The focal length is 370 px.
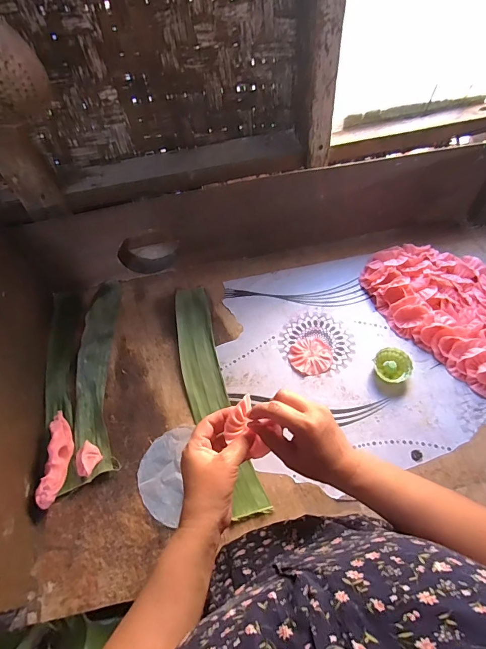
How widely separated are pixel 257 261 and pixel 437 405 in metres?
0.433

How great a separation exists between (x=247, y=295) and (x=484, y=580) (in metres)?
0.563

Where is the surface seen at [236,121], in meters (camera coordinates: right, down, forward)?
(-0.014, -0.403, 0.733)

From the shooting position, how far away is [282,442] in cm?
39.3

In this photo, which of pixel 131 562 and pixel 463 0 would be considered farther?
pixel 463 0

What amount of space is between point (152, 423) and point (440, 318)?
53.1 centimetres

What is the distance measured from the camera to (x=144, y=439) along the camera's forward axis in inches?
23.61

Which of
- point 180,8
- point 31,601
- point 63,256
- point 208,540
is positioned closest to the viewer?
point 208,540

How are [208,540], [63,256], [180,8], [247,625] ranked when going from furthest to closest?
[63,256] > [180,8] > [208,540] > [247,625]

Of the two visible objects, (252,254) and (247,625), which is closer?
(247,625)

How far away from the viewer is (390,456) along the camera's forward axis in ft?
1.852

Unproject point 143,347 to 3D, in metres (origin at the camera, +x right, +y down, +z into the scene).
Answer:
(-0.186, 0.044, 0.688)

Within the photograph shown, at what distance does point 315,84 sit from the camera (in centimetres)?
59.6

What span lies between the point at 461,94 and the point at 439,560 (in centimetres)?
101.2

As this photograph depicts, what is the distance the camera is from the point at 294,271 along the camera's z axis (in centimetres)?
76.6

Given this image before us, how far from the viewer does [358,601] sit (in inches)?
9.37

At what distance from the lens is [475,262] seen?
2.300 feet

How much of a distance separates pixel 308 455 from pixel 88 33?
2.291 ft

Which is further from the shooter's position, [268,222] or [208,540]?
[268,222]

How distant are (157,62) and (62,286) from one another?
1.458 ft

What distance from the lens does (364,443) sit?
576mm

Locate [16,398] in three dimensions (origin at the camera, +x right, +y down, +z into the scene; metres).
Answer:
(-0.345, 0.113, 0.560)

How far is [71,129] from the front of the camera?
0.694m
